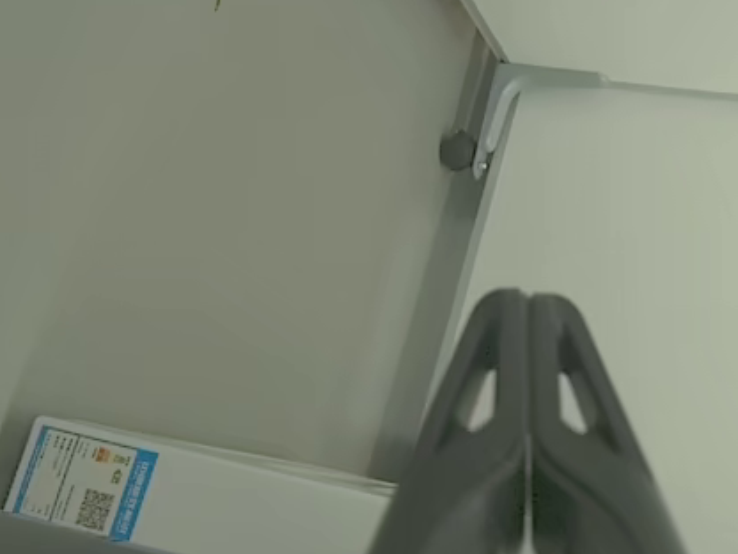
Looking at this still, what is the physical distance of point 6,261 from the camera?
635 millimetres

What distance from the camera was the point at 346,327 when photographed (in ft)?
3.381

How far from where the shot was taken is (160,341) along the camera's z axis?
2.520 feet

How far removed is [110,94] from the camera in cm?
70.7

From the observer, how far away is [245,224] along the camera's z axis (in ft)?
2.841

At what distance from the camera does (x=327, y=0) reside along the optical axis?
3.198ft

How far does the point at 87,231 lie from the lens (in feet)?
2.282

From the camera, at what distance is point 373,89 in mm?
1077

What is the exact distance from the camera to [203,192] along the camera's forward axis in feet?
2.651
